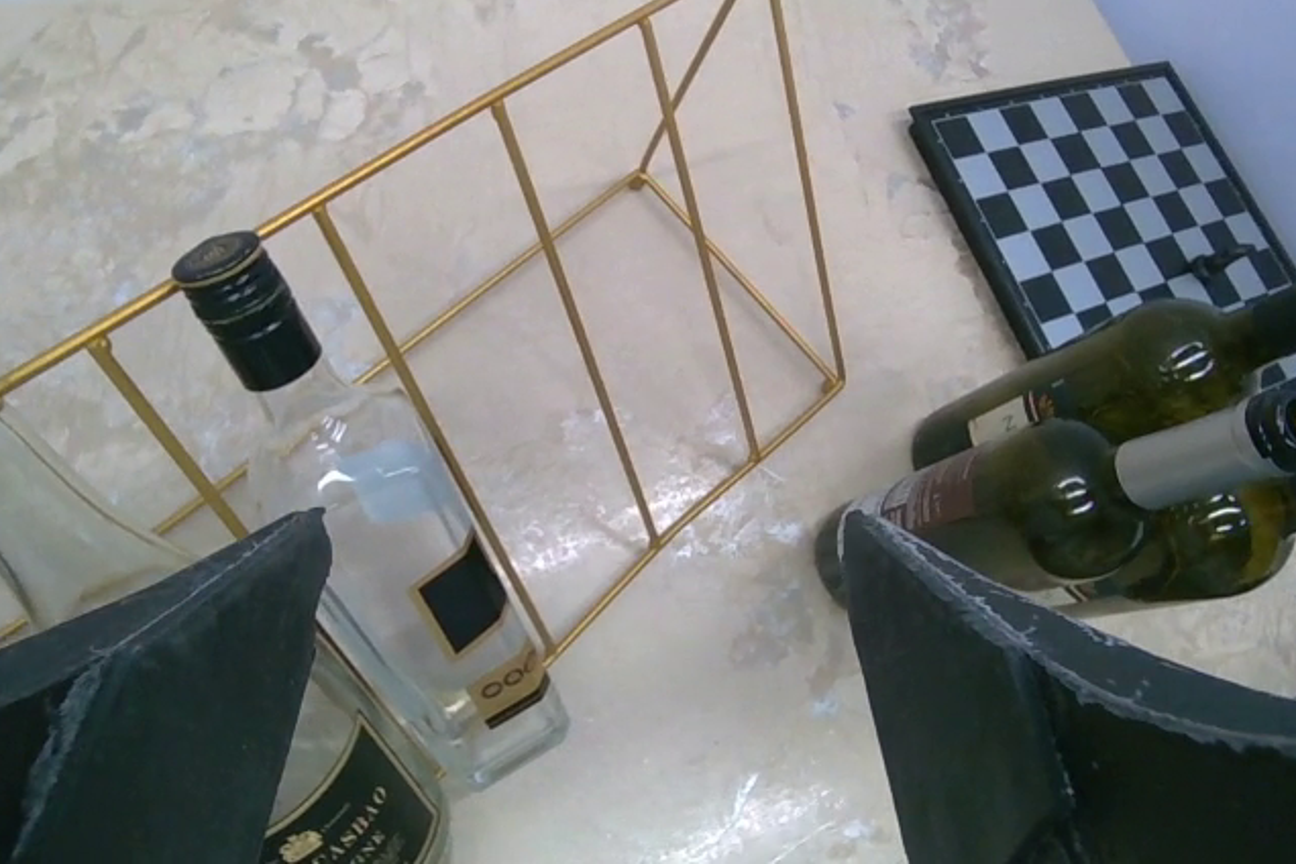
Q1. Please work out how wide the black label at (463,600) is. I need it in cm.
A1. Around 3.0 cm

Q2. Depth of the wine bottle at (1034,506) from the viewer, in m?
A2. Around 0.373 m

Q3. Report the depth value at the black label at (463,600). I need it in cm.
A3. Around 34.5 cm

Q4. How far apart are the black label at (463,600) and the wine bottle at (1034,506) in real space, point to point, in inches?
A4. Around 9.5 in

